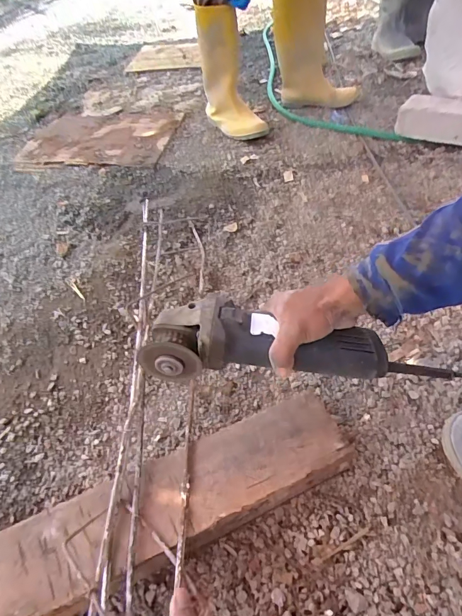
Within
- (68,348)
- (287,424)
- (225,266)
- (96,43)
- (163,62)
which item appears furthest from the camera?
(96,43)

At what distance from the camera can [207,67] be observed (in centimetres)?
114.9

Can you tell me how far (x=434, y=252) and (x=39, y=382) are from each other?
0.578 meters

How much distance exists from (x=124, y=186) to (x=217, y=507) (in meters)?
0.838

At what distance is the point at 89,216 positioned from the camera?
0.926m

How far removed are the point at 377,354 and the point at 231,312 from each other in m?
0.168

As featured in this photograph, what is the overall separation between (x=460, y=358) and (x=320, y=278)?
0.896ft

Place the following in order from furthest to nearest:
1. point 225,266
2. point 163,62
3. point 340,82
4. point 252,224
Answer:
point 163,62, point 340,82, point 252,224, point 225,266

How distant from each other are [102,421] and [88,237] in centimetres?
45.7

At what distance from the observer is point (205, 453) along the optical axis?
461 mm

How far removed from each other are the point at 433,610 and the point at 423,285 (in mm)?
330

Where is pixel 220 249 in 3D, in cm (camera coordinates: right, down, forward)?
(-2.2, -12.4, 82.5)

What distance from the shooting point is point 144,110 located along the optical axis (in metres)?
1.330

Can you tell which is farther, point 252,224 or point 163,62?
point 163,62

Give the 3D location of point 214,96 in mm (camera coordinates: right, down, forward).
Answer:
(-52, -655, 1194)

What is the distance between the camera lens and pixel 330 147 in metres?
1.125

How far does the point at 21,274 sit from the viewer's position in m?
0.788

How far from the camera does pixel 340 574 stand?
41.4 centimetres

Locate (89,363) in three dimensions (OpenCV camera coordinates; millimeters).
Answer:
(-234, 91, 635)

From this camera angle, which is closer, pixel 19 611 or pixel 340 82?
pixel 19 611

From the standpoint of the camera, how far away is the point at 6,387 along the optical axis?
607 mm

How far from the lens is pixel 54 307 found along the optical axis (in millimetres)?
722

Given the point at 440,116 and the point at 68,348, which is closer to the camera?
the point at 68,348
